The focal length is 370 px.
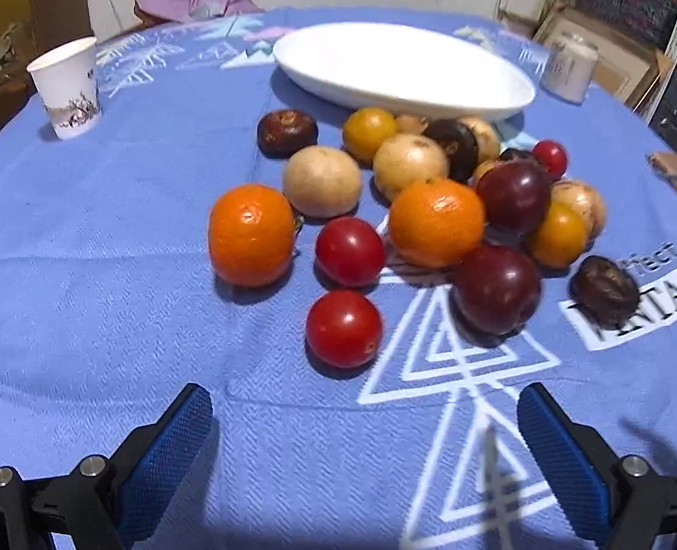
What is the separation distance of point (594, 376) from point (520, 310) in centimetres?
5.6

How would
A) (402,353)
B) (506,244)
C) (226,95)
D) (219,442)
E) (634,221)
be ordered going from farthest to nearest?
1. (226,95)
2. (634,221)
3. (506,244)
4. (402,353)
5. (219,442)

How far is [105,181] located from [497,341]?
0.890ft

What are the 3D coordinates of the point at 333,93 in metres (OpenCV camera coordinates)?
(-0.005, -0.136, 0.256)

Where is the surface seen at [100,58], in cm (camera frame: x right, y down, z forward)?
(-38.4, -34.3, 42.9)

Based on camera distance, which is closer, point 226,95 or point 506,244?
point 506,244

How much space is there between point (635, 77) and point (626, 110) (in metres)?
0.829

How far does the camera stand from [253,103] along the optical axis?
297 mm

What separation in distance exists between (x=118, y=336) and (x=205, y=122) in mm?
199

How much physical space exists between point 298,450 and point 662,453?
166mm

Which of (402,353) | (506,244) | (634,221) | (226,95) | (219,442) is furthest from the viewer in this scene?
(226,95)

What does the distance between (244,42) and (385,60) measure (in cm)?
20.1

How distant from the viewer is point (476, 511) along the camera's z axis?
0.362ft

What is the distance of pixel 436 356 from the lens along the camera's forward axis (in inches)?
6.12

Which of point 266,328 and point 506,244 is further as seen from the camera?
point 506,244

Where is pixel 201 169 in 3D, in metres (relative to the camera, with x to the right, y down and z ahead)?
(-0.093, -0.071, 0.235)

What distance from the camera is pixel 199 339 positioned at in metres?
0.157

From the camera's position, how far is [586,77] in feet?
1.150

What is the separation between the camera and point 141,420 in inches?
4.94

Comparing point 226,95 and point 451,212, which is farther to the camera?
point 226,95

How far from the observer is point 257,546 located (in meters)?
0.102

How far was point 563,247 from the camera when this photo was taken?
0.566 ft

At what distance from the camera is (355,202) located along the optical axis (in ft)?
0.670
